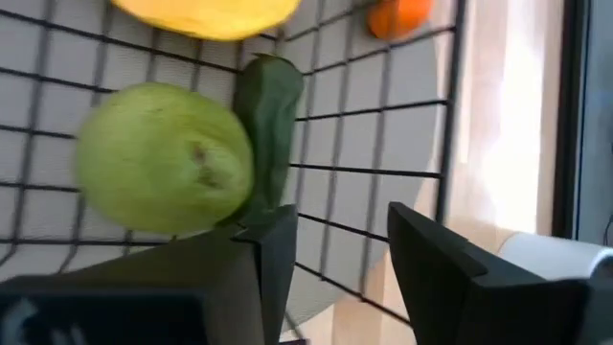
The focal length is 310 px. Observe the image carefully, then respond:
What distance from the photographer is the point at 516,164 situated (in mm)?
336

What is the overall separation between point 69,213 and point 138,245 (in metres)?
0.040

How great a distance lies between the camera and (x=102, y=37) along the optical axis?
174mm

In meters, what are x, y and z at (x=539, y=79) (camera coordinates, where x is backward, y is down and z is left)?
(-0.356, -0.109, -0.270)

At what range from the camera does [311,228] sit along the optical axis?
0.762ft

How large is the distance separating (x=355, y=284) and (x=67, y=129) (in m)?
0.219

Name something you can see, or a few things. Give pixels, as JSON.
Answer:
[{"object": "dark green vegetable", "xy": [266, 115]}]

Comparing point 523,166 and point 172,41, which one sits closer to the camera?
point 172,41

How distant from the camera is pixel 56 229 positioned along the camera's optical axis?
166 millimetres

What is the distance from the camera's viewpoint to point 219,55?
204mm

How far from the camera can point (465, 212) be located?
301 millimetres

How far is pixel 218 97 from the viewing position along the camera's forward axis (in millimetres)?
203

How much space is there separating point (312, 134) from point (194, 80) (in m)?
0.088

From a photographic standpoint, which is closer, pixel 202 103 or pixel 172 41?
pixel 202 103

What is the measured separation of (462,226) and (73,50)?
0.329 m

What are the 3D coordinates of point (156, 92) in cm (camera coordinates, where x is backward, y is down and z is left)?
(-13.6, -3.6, 6.6)

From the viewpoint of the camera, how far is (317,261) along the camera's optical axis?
234mm

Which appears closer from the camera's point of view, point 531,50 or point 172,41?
point 172,41
